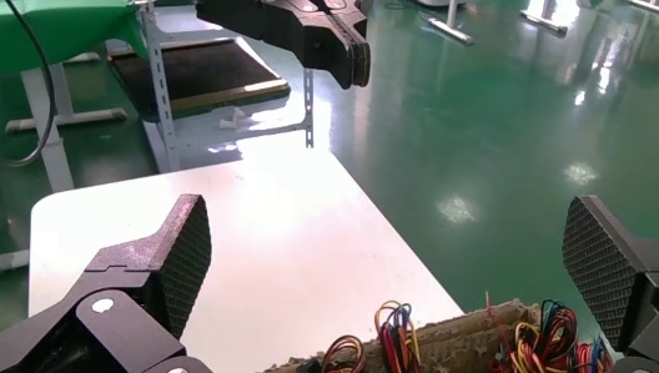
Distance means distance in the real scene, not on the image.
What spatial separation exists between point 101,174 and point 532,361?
6.896 feet

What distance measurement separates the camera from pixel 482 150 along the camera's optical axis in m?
2.514

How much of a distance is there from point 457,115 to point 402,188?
2.441 feet

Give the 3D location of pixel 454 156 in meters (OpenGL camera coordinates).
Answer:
(0.576, 0.138, -2.475)

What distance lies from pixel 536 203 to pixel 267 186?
1.494m

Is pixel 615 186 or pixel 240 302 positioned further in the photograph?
pixel 615 186

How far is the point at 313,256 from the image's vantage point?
86.5 cm

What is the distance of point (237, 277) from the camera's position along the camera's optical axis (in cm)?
82.9

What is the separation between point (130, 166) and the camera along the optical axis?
2245 millimetres

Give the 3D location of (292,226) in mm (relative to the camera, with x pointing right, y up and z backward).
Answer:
(-61, -67, -928)

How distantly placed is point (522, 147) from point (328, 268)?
6.405ft

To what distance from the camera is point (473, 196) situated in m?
2.217

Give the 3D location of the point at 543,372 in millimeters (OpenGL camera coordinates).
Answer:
(154, -134, -387)

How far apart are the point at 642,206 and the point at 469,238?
2.580ft

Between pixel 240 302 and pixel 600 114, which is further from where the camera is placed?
pixel 600 114

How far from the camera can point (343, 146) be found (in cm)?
255.0

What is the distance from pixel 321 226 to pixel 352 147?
1.649 meters

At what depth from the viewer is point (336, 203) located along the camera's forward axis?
971 millimetres

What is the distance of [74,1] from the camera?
138.3 centimetres

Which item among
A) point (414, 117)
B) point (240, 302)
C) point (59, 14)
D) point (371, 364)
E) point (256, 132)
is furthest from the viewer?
point (414, 117)

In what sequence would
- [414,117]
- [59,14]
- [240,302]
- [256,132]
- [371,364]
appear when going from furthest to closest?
1. [414,117]
2. [256,132]
3. [59,14]
4. [240,302]
5. [371,364]

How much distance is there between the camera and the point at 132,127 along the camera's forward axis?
8.194 ft

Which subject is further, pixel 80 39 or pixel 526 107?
pixel 526 107
